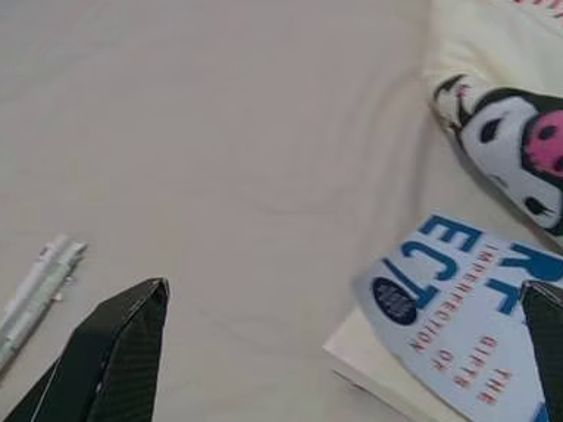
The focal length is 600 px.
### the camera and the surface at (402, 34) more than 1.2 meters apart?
no

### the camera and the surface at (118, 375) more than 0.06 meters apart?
yes

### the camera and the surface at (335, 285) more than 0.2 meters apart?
yes

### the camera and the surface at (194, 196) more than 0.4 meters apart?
yes

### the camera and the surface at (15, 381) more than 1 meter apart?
no

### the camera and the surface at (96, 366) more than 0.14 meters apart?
no

